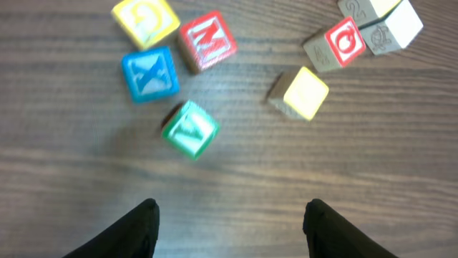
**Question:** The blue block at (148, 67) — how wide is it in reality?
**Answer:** 0.030 m.

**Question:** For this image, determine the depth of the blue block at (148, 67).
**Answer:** 0.145 m.

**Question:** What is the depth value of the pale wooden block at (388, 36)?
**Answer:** 0.194 m.

